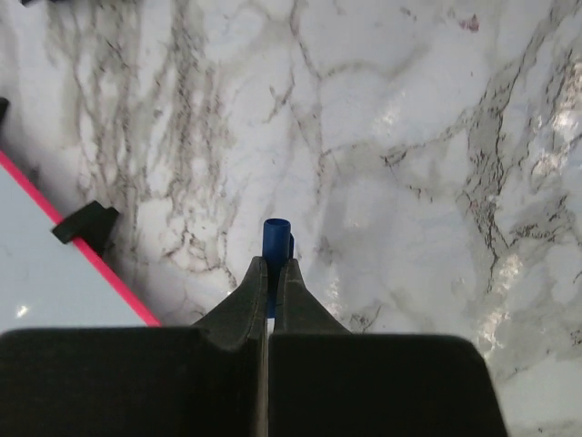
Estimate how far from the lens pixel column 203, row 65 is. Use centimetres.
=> 21.4 cm
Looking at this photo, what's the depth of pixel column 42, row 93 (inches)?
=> 10.4 in
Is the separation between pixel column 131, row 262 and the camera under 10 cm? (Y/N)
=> N
